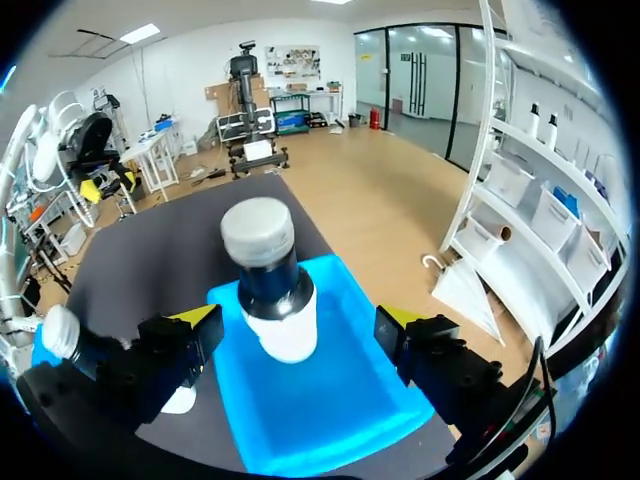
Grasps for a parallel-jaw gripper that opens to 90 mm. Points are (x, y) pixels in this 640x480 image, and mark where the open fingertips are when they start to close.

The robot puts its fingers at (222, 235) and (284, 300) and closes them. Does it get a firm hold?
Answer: Yes

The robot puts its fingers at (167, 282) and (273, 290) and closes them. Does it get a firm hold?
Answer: No

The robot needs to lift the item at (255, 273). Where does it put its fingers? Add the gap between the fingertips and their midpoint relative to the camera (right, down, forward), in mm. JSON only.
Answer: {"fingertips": [[205, 248], [331, 270]], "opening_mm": 87, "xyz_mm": [-29, 15, 126]}

